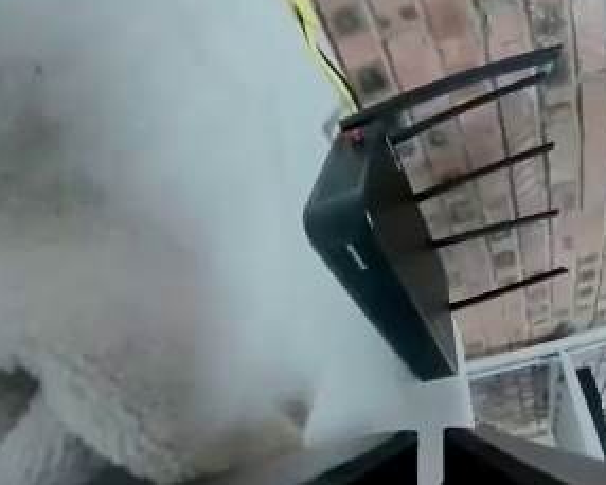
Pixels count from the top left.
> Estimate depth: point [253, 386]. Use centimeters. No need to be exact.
14 centimeters
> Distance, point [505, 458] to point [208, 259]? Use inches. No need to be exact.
5 inches
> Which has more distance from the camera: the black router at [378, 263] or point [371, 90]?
point [371, 90]
